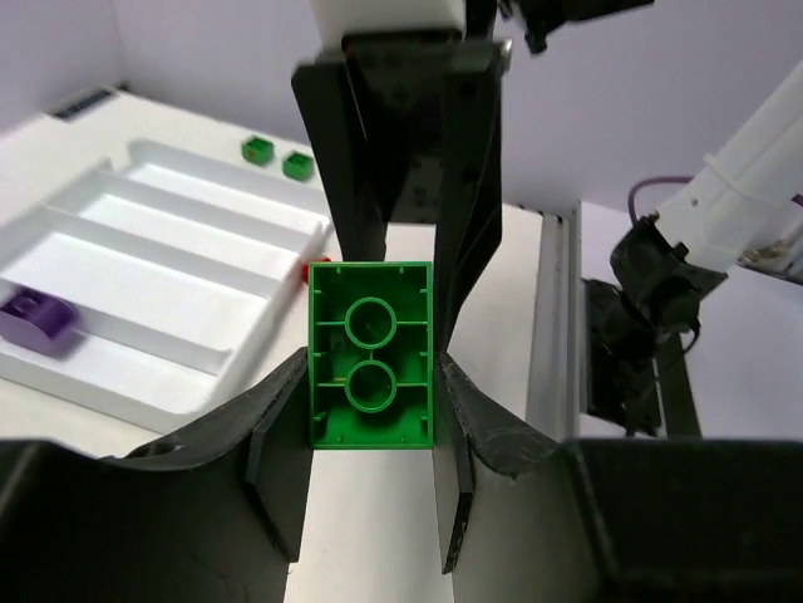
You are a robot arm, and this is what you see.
Operator: If the goal is to get the white tray located at 177,254 farther from the photo's vertical midline, should I tap its left or right side?
Robot: right
Operator: Cropping away the upper part of the picture bit by bit, which of the green lego located at 299,163 or the green brick located at 369,307 is the last to remain?
Robot: the green brick
